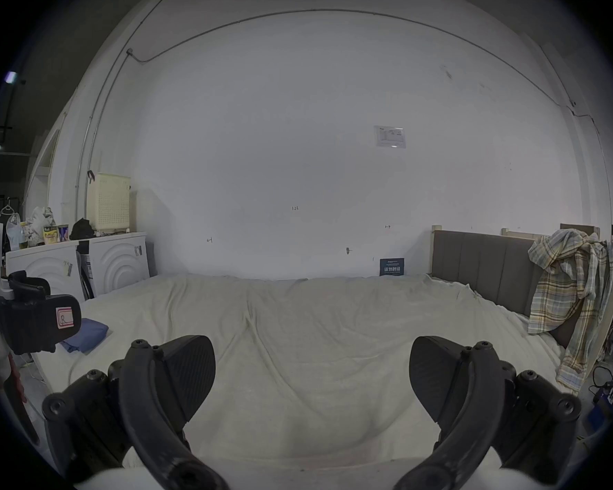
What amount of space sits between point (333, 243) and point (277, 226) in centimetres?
38.5

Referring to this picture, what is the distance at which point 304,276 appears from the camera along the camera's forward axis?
1.29 metres

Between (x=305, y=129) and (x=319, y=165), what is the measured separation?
0.927 ft

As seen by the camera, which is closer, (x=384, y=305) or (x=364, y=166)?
(x=384, y=305)

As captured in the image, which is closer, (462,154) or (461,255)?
(461,255)

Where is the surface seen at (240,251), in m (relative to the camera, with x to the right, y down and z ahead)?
(-0.461, 0.048, 1.312)

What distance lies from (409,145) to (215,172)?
140.8 cm

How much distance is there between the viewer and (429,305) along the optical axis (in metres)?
0.67

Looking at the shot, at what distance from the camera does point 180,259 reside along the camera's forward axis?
53.69 inches

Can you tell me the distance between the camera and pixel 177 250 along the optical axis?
1.36 metres

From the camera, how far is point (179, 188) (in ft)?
4.28

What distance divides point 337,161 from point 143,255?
162.3 cm

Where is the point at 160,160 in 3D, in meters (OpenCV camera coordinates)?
(-1.267, -0.728, 1.294)

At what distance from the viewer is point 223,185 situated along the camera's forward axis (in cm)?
127.6

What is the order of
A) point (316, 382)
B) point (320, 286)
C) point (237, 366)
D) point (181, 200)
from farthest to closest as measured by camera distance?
point (181, 200)
point (320, 286)
point (237, 366)
point (316, 382)

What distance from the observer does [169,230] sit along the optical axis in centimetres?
135.0

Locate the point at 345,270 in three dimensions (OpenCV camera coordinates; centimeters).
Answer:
(25.8, 17.1, 126.8)

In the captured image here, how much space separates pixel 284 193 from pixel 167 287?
0.94 metres

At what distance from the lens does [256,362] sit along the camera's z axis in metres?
0.44

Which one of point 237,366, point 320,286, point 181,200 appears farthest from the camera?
point 181,200

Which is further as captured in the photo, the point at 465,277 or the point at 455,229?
the point at 455,229

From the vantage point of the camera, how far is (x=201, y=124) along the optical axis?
1235mm

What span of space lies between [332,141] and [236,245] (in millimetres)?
963
